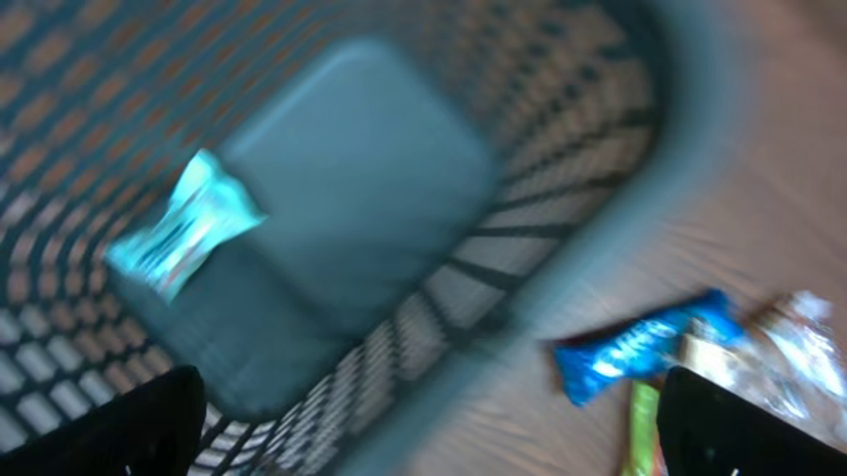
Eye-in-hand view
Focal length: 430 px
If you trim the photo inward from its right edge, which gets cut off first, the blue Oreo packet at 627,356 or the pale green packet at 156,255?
the blue Oreo packet

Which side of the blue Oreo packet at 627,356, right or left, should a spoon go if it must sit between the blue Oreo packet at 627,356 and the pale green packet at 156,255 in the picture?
left

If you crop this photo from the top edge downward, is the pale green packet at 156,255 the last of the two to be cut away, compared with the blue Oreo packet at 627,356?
no

